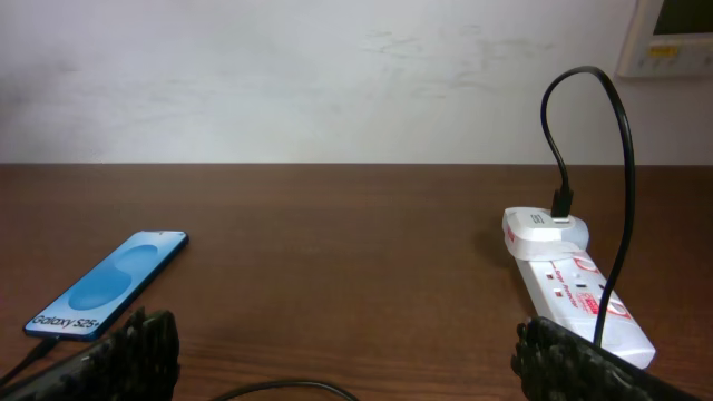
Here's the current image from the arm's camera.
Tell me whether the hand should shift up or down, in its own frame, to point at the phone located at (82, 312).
down
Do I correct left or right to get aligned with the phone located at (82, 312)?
left
